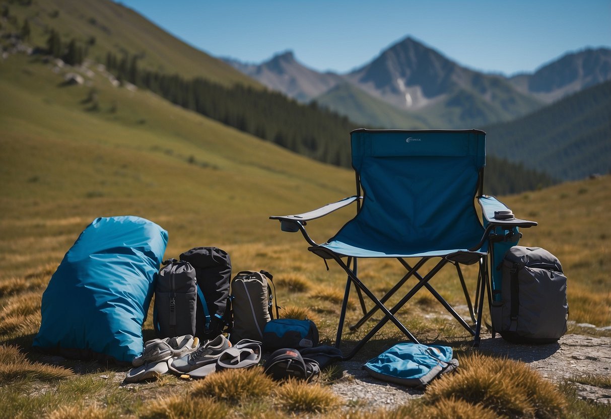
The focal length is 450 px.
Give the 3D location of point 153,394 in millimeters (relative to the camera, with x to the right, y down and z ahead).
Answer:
(-929, 1134, 2746)

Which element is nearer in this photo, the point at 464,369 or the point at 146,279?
the point at 464,369

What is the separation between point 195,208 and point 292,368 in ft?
72.3

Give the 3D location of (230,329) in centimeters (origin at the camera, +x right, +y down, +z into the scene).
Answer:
(-65, 104, 390)

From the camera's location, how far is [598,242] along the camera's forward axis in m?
10.2

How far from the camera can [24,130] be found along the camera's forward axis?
3791 cm

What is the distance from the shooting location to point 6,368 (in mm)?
2979

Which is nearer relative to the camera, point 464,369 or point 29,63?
point 464,369

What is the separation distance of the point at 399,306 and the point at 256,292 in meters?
1.19

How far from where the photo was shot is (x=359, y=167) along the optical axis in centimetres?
484

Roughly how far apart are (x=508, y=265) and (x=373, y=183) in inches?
67.3

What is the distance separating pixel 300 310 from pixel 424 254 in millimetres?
1442

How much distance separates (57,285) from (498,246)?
11.8ft

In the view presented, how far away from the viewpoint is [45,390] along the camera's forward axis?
285 centimetres

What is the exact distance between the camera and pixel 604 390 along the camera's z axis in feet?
9.09

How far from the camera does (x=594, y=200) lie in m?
17.0

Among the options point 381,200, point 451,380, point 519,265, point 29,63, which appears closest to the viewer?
point 451,380

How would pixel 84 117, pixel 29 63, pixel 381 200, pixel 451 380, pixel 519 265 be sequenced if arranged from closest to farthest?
pixel 451 380 < pixel 519 265 < pixel 381 200 < pixel 84 117 < pixel 29 63

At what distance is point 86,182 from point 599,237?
83.4 ft

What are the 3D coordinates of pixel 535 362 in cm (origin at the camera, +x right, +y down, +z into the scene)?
(167, 111, 326)

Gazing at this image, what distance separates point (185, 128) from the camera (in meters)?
60.1

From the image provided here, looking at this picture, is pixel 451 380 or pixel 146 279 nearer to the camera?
pixel 451 380

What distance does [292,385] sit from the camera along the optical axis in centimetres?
265
